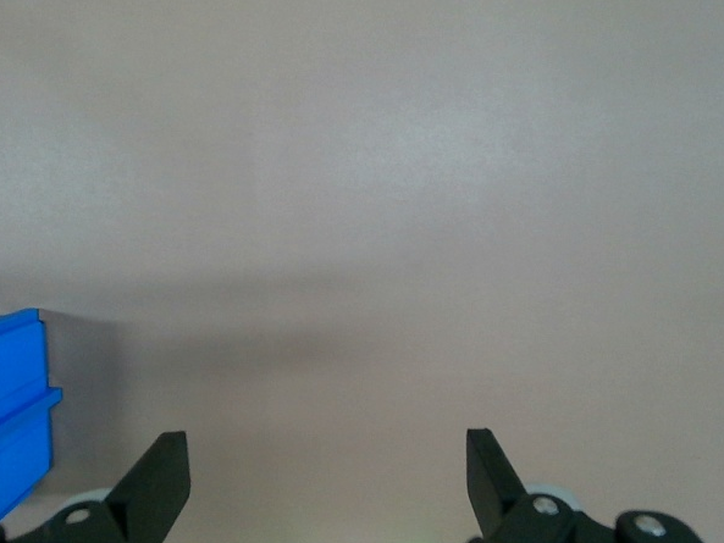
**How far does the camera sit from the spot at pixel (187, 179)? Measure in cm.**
62.7cm.

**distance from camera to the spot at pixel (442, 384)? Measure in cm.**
67.0cm.

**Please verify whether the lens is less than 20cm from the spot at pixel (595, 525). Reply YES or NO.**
YES.

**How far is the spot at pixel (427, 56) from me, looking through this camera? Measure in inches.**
23.8in.

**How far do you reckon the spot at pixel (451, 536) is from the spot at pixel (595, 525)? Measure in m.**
0.691m.

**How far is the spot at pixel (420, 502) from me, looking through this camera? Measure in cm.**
69.6cm.

